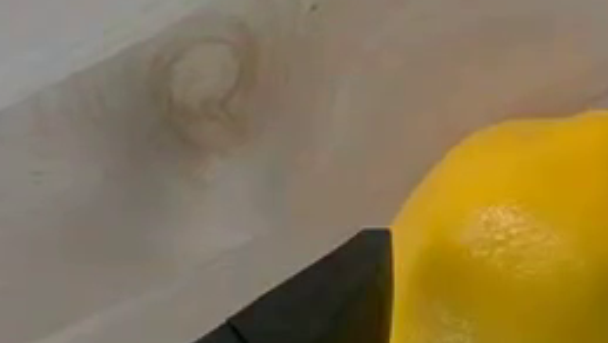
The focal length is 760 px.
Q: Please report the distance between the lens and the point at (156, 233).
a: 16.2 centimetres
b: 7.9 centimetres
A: a
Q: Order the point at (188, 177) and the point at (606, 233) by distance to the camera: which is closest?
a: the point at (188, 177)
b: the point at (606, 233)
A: b
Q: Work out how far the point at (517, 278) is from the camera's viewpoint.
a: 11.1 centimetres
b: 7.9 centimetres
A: a
